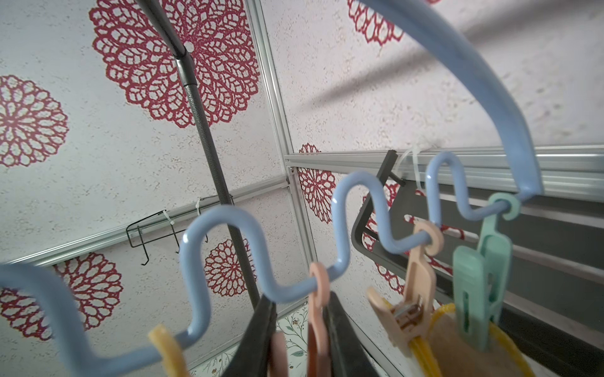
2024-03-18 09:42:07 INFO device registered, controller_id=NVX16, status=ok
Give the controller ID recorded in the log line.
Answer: The ID is NVX16
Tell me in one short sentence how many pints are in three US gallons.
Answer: Three US gallons equal 24 US pints.
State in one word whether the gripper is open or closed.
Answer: Closed
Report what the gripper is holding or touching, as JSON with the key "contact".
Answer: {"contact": "pink clothespin"}
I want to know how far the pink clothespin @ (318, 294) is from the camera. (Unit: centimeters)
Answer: 8.6 centimeters.
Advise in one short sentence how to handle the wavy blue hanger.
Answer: Lift it gently and keep it level so the clips don't slide or swing.
